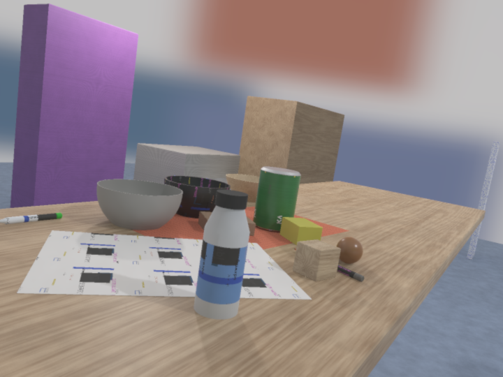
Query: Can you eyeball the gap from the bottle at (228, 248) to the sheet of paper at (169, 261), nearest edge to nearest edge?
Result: 0.005 m
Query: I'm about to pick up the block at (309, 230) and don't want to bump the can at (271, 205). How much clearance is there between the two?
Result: 0.008 m
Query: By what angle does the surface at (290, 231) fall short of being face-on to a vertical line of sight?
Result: 90 degrees
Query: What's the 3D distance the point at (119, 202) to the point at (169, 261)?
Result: 0.143 m
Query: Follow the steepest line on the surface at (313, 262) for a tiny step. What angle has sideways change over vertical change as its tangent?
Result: 0 degrees
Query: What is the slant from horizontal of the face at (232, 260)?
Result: 90 degrees
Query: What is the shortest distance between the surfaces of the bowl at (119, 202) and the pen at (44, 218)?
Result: 0.055 m
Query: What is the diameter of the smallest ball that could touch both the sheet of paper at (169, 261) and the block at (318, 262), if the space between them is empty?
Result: 0.014 m
